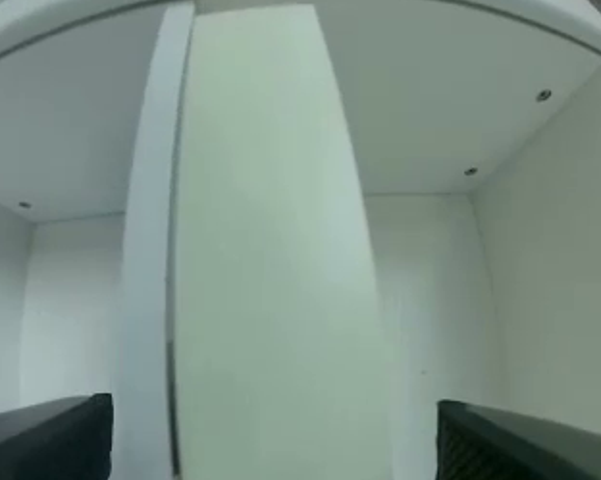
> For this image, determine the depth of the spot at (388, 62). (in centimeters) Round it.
17 centimetres
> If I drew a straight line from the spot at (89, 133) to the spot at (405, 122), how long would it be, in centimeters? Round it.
24 centimetres
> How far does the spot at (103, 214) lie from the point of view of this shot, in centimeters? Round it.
27 centimetres
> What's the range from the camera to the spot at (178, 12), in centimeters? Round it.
10 centimetres
